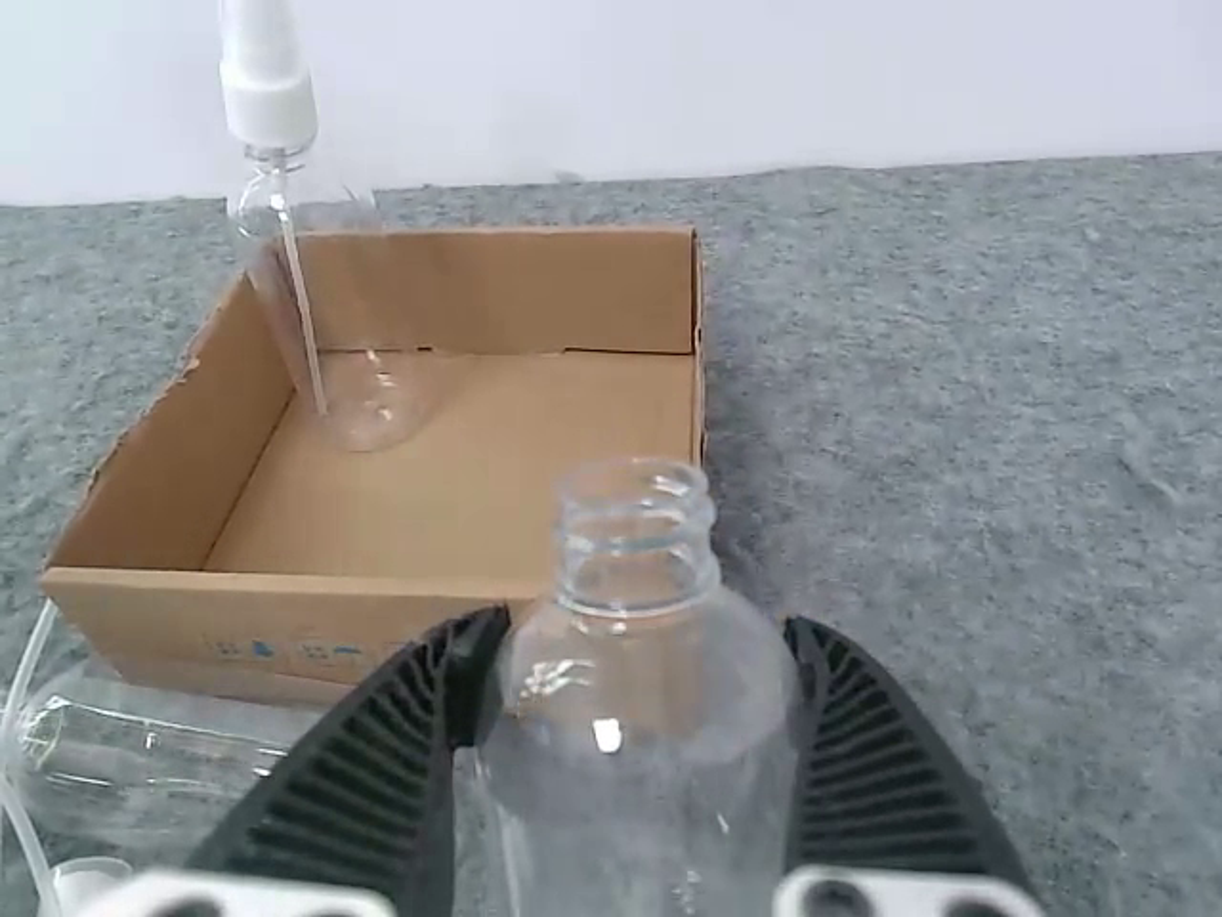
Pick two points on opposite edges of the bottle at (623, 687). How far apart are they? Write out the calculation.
Real size ≈ 4.0 cm
Endpoints: (495, 687), (795, 687)
Apparent size = 795 − 495 = 300 px
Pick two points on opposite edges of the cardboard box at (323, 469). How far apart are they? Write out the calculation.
Real size ≈ 21.9 cm
Endpoints: (50, 593), (700, 301)
Apparent size = √((700 − 50)² + (593 − 301)²) = 713 px
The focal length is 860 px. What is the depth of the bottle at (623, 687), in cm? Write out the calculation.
Depth = focal length × real size ÷ apparent size = 860 × 4.0 ÷ 300 = 11.5 cm
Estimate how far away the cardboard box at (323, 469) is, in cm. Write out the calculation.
Depth = focal length × real size ÷ apparent size = 860 × 21.9 ÷ 713 = 26.4 cm
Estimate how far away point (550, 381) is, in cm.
32.8
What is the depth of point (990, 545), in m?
0.274
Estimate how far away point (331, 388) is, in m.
0.306
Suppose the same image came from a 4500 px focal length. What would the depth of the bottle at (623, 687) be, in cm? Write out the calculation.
Depth = focal length × real size ÷ apparent size = 4500 × 4.0 ÷ 300 = 60.0 cm
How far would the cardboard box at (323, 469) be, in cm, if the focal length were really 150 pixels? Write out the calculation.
Depth = focal length × real size ÷ apparent size = 150 × 21.9 ÷ 713 = 4.6 cm
